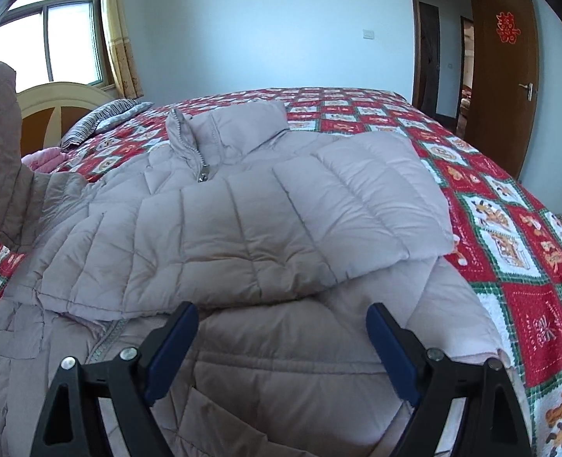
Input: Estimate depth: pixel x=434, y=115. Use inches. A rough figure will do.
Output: 113 in, roughly.
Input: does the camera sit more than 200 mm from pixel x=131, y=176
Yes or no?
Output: yes
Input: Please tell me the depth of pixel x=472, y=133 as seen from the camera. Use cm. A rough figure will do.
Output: I'd estimate 181 cm.
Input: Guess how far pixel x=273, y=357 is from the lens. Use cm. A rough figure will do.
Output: The depth is 10 cm.
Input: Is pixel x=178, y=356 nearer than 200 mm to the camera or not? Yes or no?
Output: yes
